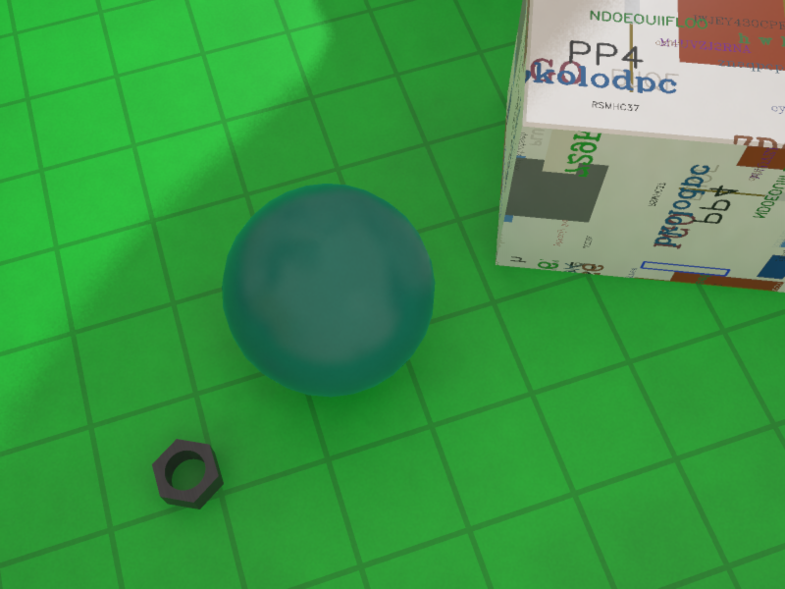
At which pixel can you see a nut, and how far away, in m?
(174, 459), 0.249 m

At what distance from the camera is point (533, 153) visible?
0.742ft

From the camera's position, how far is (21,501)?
0.250m

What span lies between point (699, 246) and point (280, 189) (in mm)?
129

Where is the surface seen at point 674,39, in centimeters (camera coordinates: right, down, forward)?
(7.0, -6.3, 22.7)

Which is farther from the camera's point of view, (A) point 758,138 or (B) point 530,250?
(B) point 530,250

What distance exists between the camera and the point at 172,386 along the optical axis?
0.866 feet

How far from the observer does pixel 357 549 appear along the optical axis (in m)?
0.243

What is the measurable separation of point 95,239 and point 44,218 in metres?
0.019

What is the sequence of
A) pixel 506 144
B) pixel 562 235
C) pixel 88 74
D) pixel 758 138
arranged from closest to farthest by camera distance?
pixel 758 138 < pixel 562 235 < pixel 506 144 < pixel 88 74

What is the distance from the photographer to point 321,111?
1.007 feet

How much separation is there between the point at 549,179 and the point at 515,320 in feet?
0.173

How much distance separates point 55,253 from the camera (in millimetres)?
284

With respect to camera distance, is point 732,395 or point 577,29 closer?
point 577,29

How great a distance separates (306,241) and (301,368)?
31 mm

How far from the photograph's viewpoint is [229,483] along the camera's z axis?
0.825 feet

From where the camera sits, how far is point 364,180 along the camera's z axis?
11.60 inches

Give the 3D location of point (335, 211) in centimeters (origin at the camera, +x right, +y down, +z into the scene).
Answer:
(-1.4, -2.0, 22.5)
